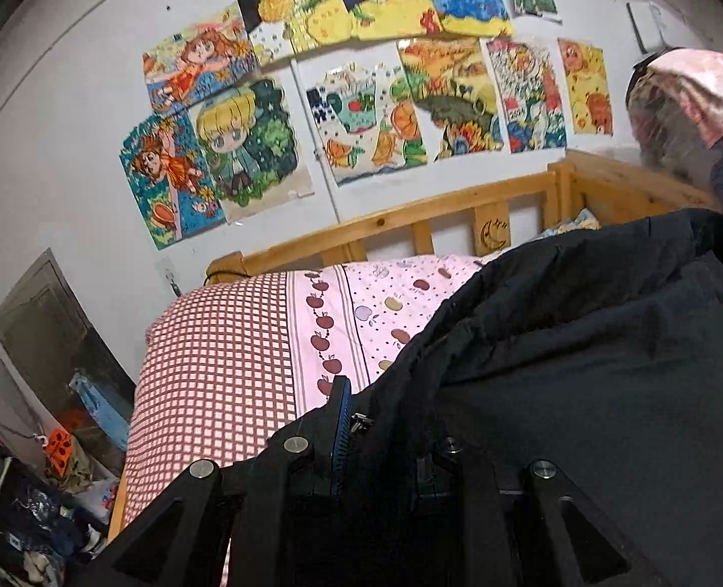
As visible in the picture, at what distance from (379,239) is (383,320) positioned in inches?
21.11

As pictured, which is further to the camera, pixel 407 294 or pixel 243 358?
pixel 407 294

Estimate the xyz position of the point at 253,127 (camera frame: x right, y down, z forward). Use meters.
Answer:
(-0.280, -0.430, 0.683)

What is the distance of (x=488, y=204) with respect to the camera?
0.82 metres

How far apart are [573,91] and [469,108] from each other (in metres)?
0.46

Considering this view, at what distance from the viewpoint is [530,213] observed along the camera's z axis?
2.897ft

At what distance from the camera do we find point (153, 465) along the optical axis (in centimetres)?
20.9

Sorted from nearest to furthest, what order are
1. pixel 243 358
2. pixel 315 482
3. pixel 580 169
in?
pixel 315 482
pixel 243 358
pixel 580 169

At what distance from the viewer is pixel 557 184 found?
793 millimetres

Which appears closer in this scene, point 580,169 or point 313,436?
point 313,436

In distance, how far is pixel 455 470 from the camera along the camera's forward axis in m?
0.07

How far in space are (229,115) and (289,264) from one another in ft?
1.47

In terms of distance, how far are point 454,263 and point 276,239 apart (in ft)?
1.85

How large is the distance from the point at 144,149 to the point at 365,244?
2.331 feet

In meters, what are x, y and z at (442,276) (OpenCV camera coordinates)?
(0.107, -0.023, 0.402)

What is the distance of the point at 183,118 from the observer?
0.63 m

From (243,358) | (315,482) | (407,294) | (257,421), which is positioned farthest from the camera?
(407,294)

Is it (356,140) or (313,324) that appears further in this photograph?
(356,140)

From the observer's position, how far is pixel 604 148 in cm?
81.7

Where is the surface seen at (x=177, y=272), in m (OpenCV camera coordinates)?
(-0.564, -0.070, 0.828)

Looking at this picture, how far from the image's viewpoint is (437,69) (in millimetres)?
667

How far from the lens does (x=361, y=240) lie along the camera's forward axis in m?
0.82

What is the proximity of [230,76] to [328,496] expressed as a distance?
0.88 metres
